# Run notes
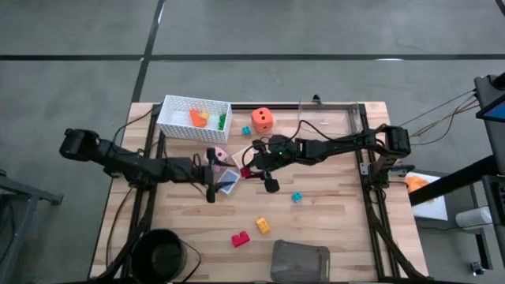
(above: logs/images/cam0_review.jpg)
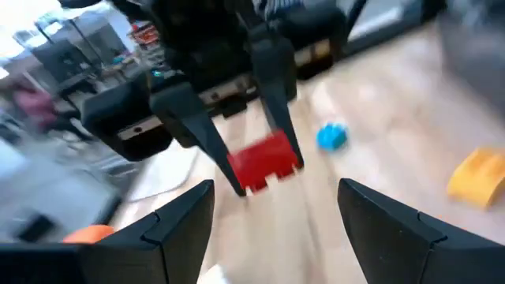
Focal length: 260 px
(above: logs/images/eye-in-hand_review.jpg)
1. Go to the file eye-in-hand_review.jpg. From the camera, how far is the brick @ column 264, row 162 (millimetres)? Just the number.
128
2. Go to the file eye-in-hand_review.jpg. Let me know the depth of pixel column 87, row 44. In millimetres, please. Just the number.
3954
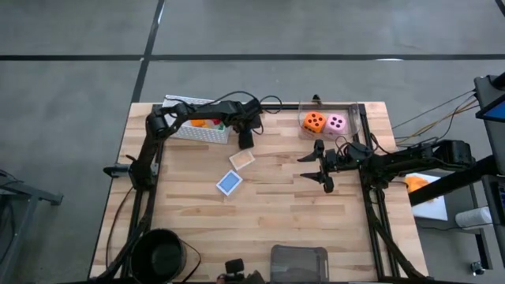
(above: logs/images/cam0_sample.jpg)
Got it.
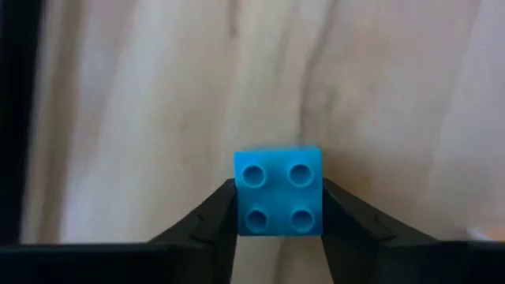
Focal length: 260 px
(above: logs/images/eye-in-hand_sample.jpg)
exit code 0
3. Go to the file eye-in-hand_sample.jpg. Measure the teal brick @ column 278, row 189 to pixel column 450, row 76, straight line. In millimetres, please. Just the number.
70
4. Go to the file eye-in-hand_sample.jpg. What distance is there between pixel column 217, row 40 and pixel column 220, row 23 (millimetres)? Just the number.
6
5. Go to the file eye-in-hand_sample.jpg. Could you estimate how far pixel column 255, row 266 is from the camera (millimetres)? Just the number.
107
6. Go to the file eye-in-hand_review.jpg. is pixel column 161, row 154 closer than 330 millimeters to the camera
no
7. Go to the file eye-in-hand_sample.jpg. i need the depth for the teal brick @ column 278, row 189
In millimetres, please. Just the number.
88
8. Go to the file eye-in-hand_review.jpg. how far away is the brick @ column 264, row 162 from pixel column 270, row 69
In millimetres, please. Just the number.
65
